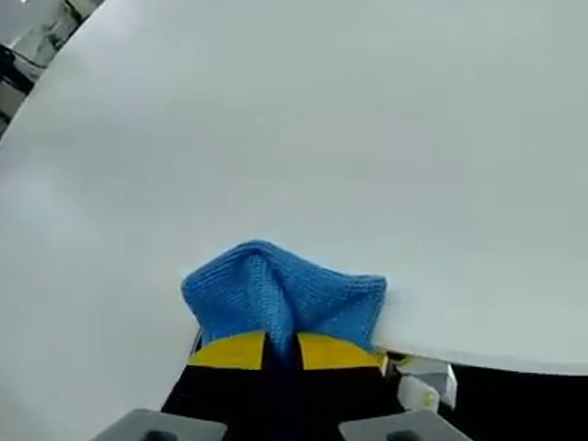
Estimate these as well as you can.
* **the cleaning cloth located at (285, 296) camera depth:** 11.8 centimetres
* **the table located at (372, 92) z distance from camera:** 19.5 centimetres
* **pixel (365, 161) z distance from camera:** 17.7 centimetres
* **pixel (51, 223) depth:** 24.5 centimetres
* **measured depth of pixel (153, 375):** 16.1 centimetres
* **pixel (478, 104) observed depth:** 16.8 centimetres
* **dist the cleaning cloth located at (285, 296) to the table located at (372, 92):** 14.5 centimetres
